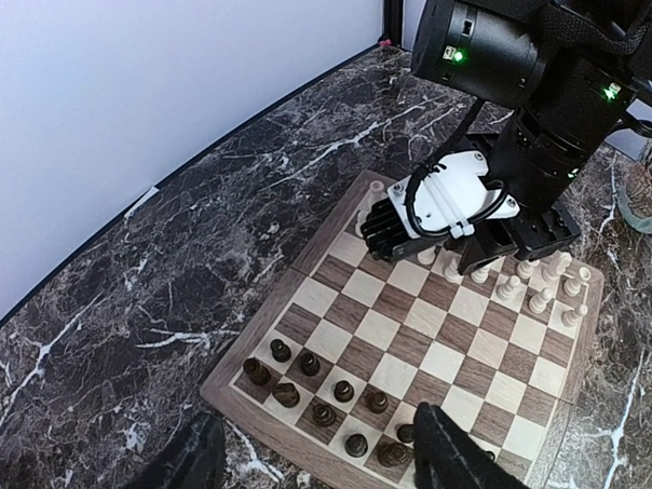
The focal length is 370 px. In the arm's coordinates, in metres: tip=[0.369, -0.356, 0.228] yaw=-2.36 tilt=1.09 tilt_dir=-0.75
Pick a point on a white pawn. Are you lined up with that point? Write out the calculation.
White pawn: pixel (505, 289)
Going straight down, the gripper lands at: (337, 461)
Gap right in the picture ≈ 0.156 m
Gap up in the picture ≈ 0.128 m
Picture right, in the arm's axes = (cos(yaw), sin(yaw)) = (cos(-2.36), sin(-2.36)) = (-0.710, -0.704)
Picture up, in the arm's axes = (-sin(yaw), cos(yaw)) = (0.704, -0.710)
Move = gap right × picture right + gap up × picture up = 0.156 × (-0.710, -0.704) + 0.128 × (0.704, -0.710) = (-0.021, -0.201) m
Target = tip + move = (0.369, -0.356) + (-0.021, -0.201) = (0.348, -0.557) m
Distance to move = √((-0.021)² + (-0.201)²) = 0.202 m
Lined up (within 0.02 m)? 0.202 ≥ 0.02, so no
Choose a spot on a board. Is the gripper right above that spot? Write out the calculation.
Board: pixel (407, 333)
Going straight down, the gripper lands at: (337, 461)
Gap right in the picture ≈ 0.062 m
Gap up in the picture ≈ 0.102 m
Picture right, in the arm's axes = (cos(yaw), sin(yaw)) = (cos(-2.36), sin(-2.36)) = (-0.710, -0.704)
Picture up, in the arm's axes = (-sin(yaw), cos(yaw)) = (0.704, -0.710)
Move = gap right × picture right + gap up × picture up = 0.062 × (-0.710, -0.704) + 0.102 × (0.704, -0.710) = (0.028, -0.116) m
Target = tip + move = (0.369, -0.356) + (0.028, -0.116) = (0.397, -0.472) m
Distance to move = √(0.028² + (-0.116)²) = 0.119 m
Lined up (within 0.02 m)? 0.119 ≥ 0.02, so no
